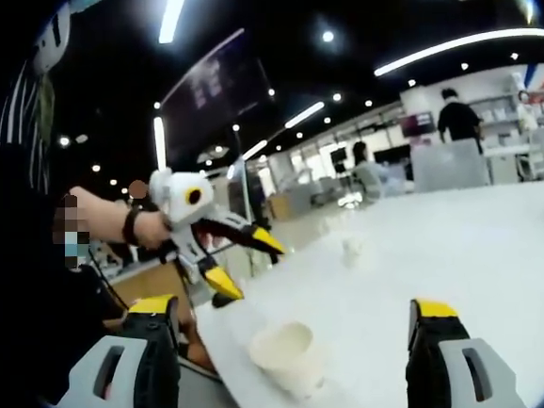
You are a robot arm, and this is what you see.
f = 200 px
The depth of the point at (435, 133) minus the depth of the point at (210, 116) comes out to 54.7 inches.
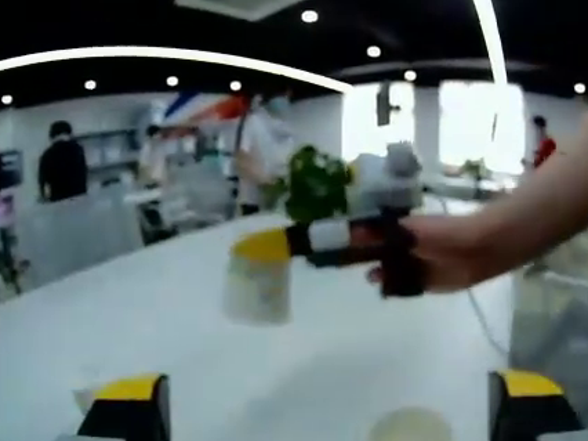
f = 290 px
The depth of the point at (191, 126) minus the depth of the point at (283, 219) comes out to 138.4 inches.
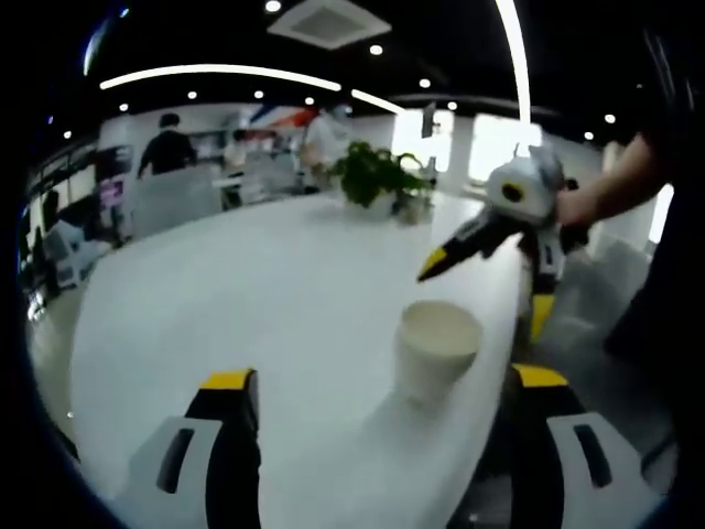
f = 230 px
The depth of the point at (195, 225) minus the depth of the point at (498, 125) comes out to -122.3 inches.
